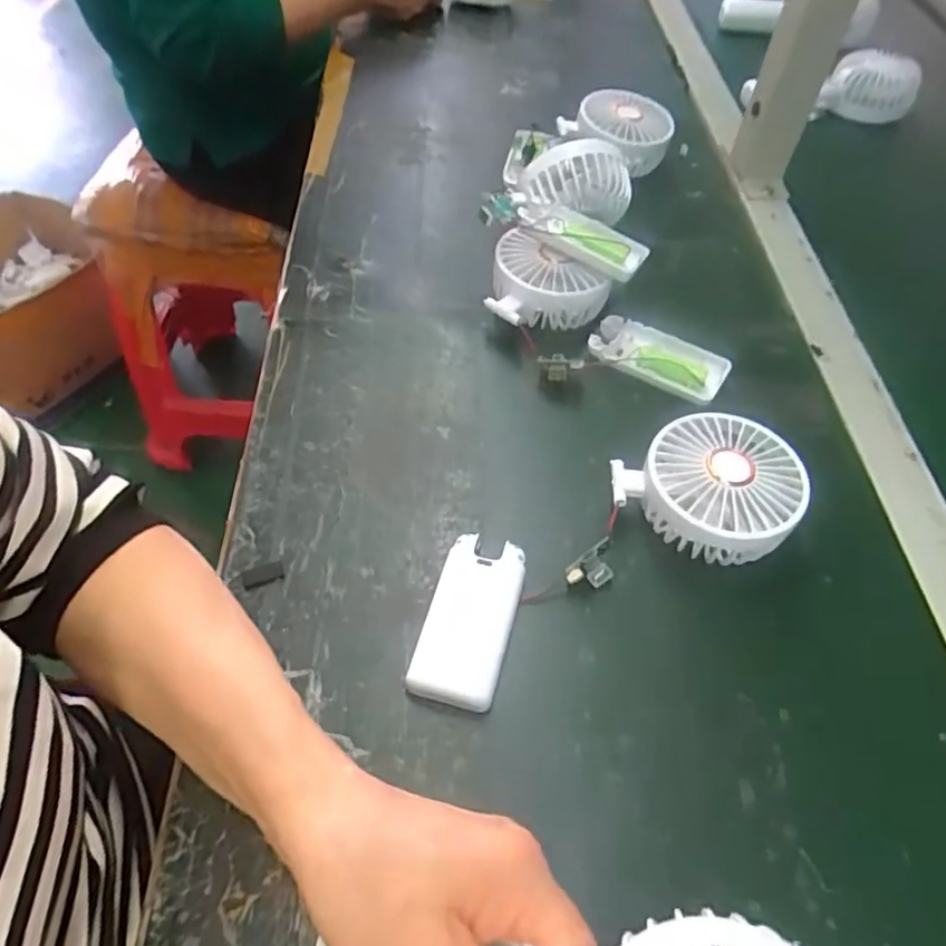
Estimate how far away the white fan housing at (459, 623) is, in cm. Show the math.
Edge pixels: (507, 541), (459, 709)
Physical size: about 9.2 cm
Size in pixels = sqrt((507 - 459)^2 + (709 - 541)^2) = 175 px
Focal length: about 690 px
Distance = focal length * physical size / size in pixels = 690 * 9.2 / 175 = 36.3 cm
